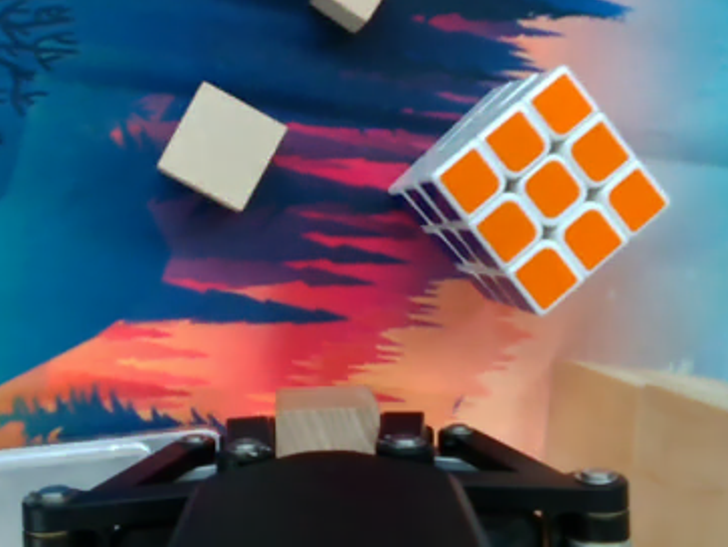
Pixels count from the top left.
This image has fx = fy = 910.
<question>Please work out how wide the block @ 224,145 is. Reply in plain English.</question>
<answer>Side to side, the width of the block @ 224,145 is about 0.030 m.</answer>
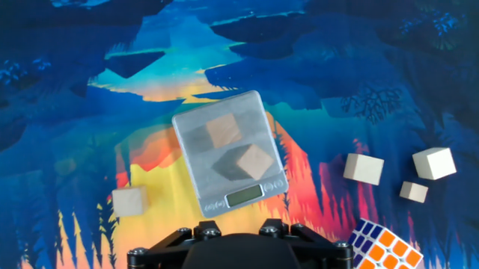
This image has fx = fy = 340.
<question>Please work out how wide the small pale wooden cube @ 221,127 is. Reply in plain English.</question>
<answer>Side to side, the width of the small pale wooden cube @ 221,127 is about 0.031 m.</answer>
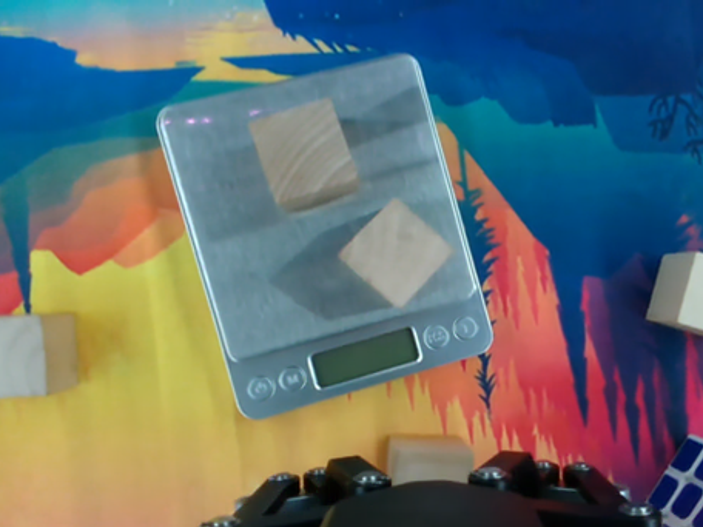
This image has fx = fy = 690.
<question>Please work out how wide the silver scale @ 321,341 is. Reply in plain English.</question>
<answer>Side to side, the width of the silver scale @ 321,341 is about 0.103 m.</answer>
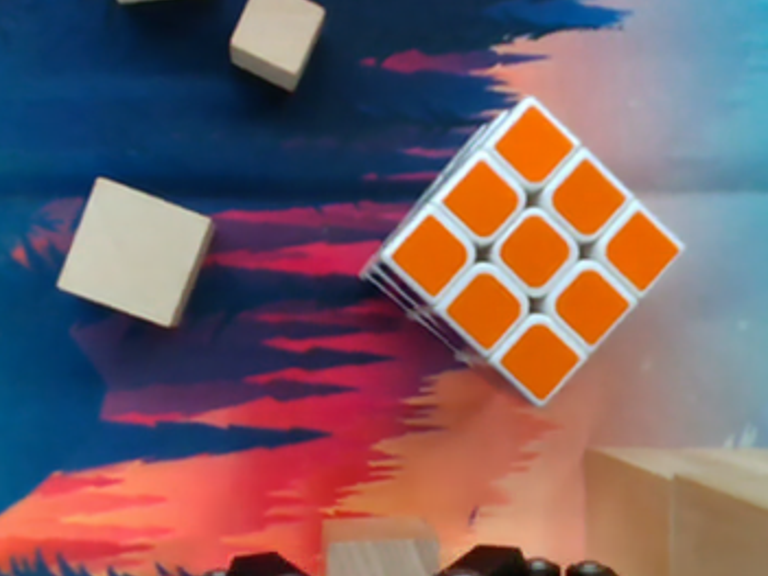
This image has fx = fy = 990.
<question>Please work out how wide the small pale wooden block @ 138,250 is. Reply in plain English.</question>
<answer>Side to side, the width of the small pale wooden block @ 138,250 is about 0.031 m.</answer>
